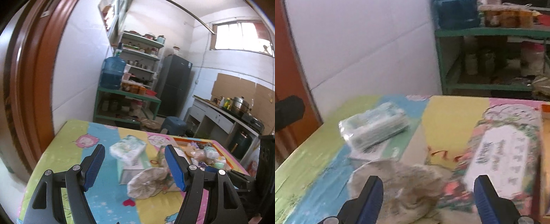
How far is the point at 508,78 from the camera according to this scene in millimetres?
1562

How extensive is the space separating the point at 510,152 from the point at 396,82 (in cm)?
69.0

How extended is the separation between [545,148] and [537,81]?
0.856 m

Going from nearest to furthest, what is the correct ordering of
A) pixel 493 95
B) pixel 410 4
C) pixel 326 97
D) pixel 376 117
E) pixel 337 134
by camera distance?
1. pixel 376 117
2. pixel 337 134
3. pixel 326 97
4. pixel 410 4
5. pixel 493 95

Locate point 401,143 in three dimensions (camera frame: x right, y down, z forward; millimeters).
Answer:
(-13, 37, 252)

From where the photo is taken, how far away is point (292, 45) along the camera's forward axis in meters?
0.414

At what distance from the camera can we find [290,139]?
452 millimetres

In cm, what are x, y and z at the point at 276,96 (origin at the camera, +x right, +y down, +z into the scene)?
(-29.2, -3.6, 39.6)

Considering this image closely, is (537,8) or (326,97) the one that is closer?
(326,97)

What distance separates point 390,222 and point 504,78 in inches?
62.42

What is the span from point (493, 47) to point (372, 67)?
1563 mm

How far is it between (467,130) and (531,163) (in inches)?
6.59

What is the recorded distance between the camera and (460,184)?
0.635ft

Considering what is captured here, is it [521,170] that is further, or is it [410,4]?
[410,4]

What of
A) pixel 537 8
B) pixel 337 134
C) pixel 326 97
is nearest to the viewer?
pixel 337 134

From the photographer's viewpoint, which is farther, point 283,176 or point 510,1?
point 510,1

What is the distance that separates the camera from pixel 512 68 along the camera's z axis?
1.817 m

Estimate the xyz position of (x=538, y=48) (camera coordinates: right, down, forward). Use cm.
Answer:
(104.2, -55.2, 153.3)

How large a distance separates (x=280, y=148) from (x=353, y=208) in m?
0.538

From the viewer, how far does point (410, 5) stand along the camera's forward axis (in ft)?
3.071

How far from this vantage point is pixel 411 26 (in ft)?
3.154

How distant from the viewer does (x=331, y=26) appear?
517 millimetres

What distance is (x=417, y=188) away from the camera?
0.732 ft
